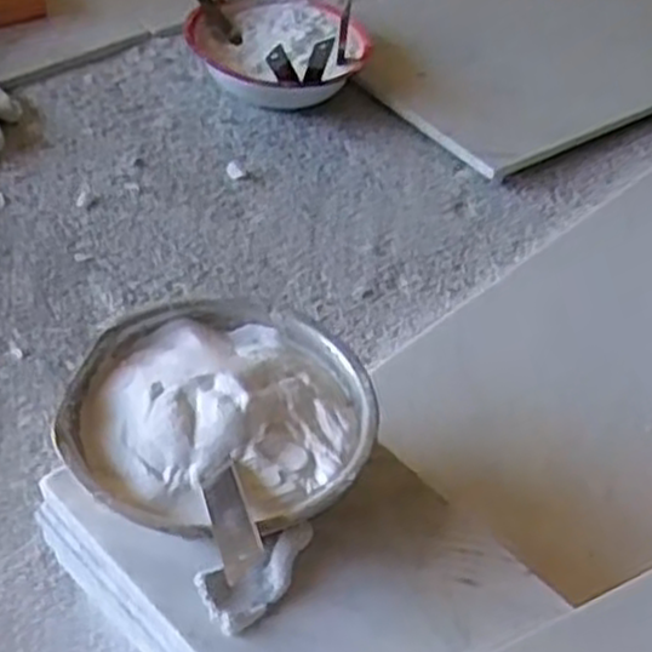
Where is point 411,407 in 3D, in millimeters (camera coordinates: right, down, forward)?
(58, 55, 617)

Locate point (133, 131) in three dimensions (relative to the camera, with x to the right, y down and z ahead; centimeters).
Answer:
(-16.4, -16.4, 82.7)

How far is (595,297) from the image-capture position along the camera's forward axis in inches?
27.94

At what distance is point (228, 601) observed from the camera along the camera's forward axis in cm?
41.1

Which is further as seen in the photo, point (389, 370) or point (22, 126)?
point (22, 126)

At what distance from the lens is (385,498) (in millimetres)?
468

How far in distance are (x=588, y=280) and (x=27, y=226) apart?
0.435 metres

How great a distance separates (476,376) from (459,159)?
267 mm

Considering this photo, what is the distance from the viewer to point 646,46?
3.321 ft

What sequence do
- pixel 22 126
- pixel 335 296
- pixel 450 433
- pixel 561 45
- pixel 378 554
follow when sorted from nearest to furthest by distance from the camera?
1. pixel 378 554
2. pixel 450 433
3. pixel 335 296
4. pixel 22 126
5. pixel 561 45

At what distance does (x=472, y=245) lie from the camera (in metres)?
0.768

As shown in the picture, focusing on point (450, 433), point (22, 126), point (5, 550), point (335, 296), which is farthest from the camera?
point (22, 126)

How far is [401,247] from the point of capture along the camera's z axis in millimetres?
754

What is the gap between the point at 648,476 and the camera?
0.602 m

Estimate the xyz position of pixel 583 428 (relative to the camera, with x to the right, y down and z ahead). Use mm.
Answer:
(176, 70, 622)

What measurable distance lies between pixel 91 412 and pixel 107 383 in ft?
0.063

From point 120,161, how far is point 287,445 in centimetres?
43.8

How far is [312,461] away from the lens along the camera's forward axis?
1.397 ft

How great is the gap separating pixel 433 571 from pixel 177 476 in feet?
0.438

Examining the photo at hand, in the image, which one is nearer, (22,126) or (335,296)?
(335,296)

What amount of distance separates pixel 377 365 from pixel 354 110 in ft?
1.079

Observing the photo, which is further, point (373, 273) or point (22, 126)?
point (22, 126)

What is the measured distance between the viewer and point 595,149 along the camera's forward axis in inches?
35.06
